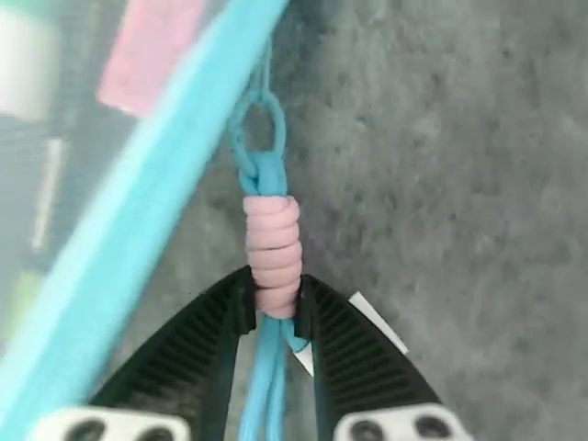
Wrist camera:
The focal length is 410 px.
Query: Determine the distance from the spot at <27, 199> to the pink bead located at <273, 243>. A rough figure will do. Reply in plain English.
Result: As the crow flies, the spot at <27, 199> to the pink bead located at <273, 243> is 8 centimetres.
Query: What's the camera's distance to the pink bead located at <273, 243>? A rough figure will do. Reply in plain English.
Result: The range from the camera to the pink bead located at <273, 243> is 12 centimetres.
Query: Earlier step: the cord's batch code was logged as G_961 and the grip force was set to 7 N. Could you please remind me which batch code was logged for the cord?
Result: G_961
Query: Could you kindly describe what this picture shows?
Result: A gripper's two fingers are closed around the pink coiled section of a light blue cord above a mottled grey surface, beside a blurry clear object with a light blue edge.
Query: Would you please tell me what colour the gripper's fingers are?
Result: The gripper's fingers are black.
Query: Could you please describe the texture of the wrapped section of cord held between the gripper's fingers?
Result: Coiled, with ridged bands
